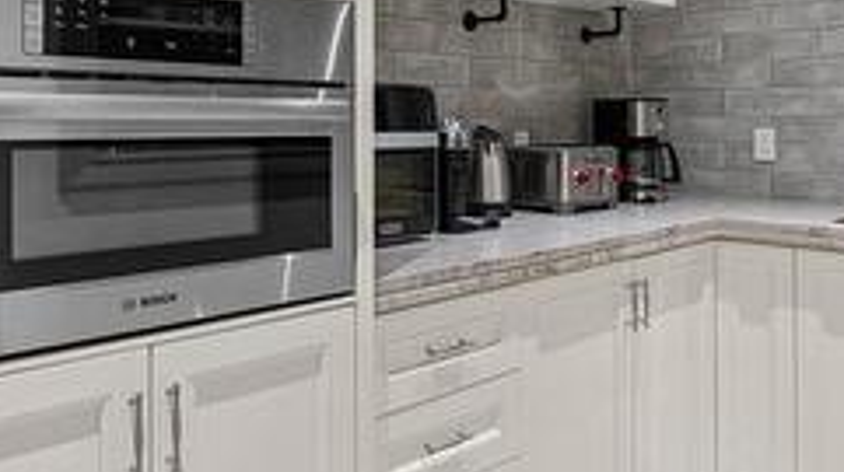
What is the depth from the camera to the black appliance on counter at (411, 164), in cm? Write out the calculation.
Opposite edges: (406, 83), (409, 241)
Actual size parallel to the image plane ≈ 35.8 cm
Size in the image = √((409 - 406)² + (241 - 83)²) = 158 px
Focal length ≈ 800 px
Distance from the camera = focal length × actual size / size in the image = 800 × 35.8 / 158 = 181.3 cm
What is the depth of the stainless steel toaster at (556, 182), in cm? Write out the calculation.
Opposite edges: (510, 177), (617, 177)
Actual size parallel to the image plane ≈ 32.3 cm
Size in the image = 617 - 510 = 107 px
Distance from the camera = focal length × actual size / size in the image = 800 × 32.3 / 107 = 241.5 cm
